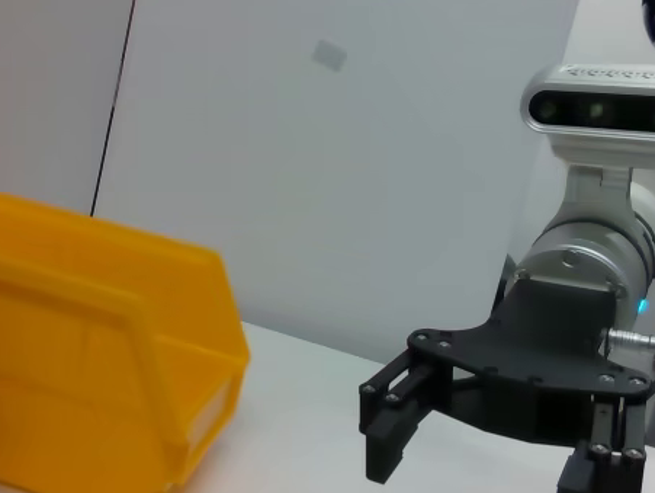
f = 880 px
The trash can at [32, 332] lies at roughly 0.428 m from the camera.
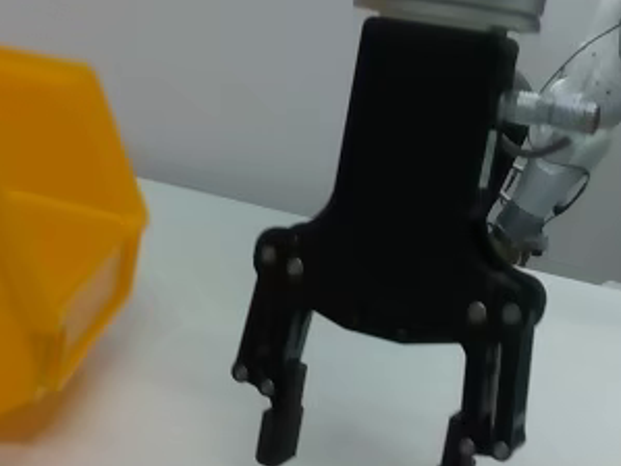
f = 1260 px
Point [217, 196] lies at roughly 0.814 m from the camera.
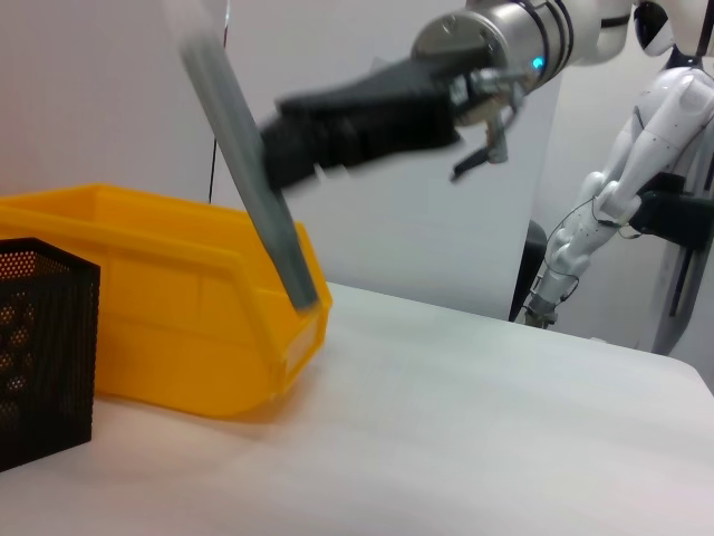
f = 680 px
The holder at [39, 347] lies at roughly 0.367 m from the camera.
